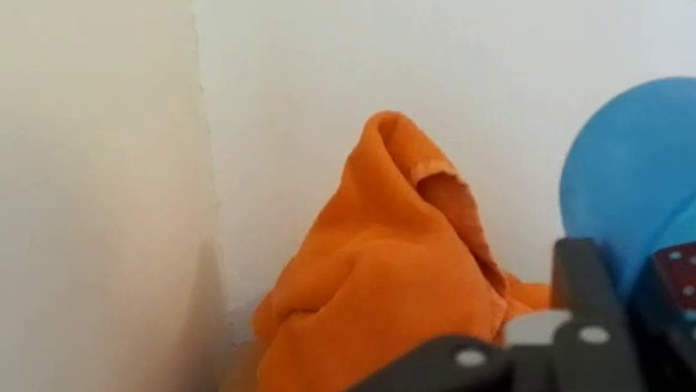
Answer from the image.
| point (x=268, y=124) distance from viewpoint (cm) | 75.0 |
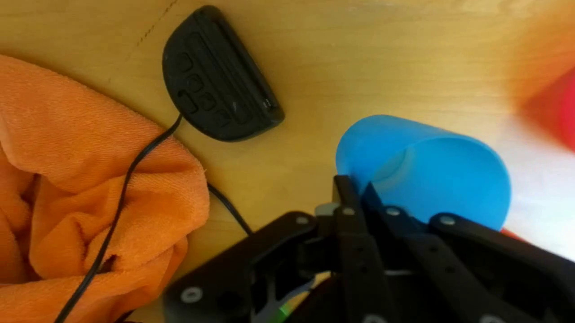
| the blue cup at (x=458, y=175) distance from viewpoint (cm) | 18.1 |
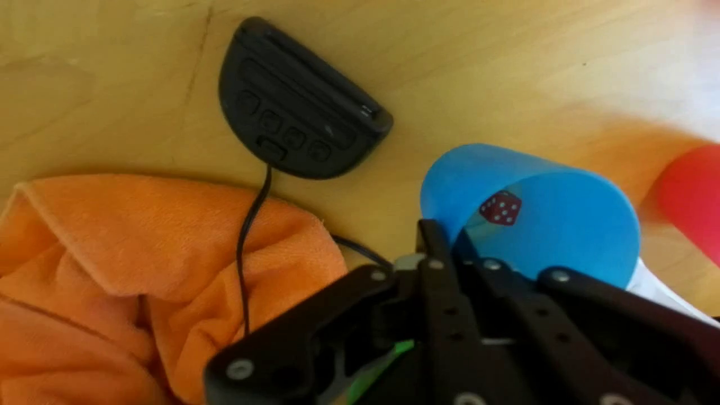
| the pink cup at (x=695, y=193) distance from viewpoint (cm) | 24.1 |
